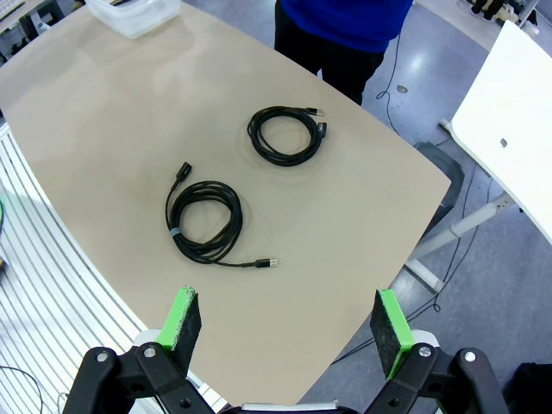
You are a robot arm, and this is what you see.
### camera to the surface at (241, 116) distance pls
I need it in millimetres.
603 mm

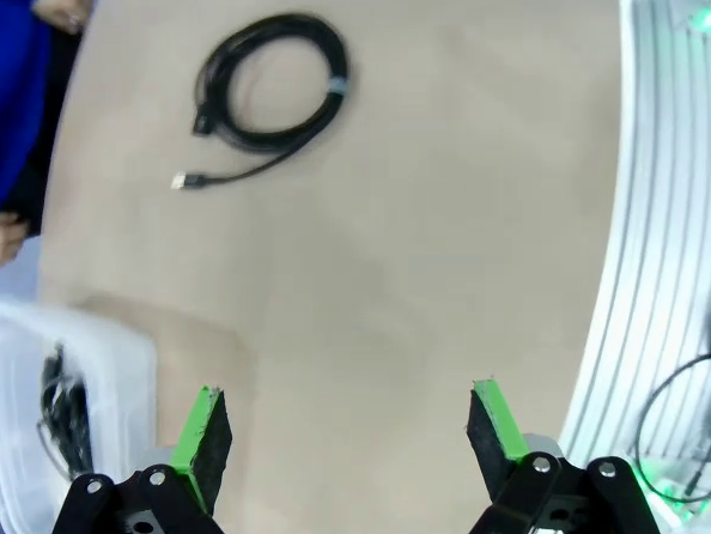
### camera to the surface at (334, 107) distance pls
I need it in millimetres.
347 mm

